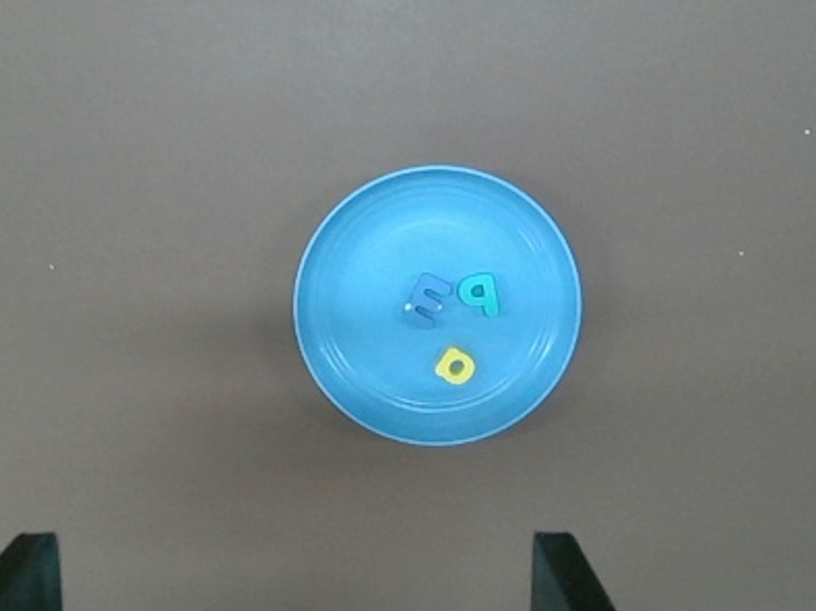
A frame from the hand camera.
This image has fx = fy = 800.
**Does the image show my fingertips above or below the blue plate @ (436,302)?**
below

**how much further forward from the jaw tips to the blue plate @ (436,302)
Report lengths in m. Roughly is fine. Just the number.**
0.40

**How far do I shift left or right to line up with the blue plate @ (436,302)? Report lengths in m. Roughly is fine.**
0.07 to the right

